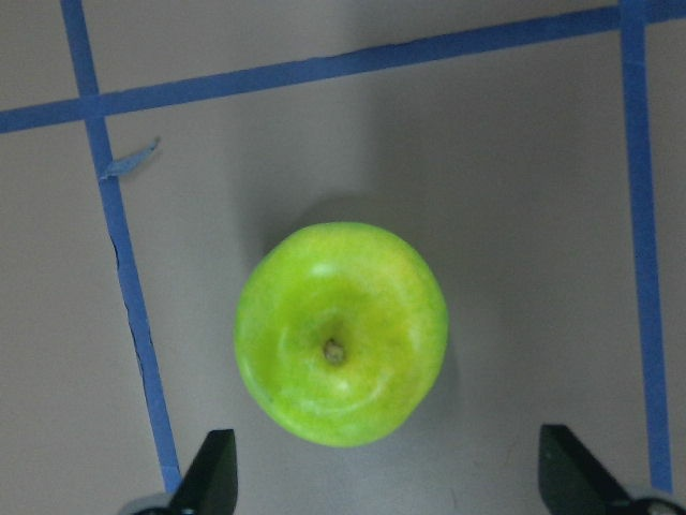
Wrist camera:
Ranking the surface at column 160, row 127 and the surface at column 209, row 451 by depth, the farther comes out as the surface at column 160, row 127.
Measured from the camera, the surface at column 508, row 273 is 9.1 in away.
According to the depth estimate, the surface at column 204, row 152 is 8.9 in from the camera.
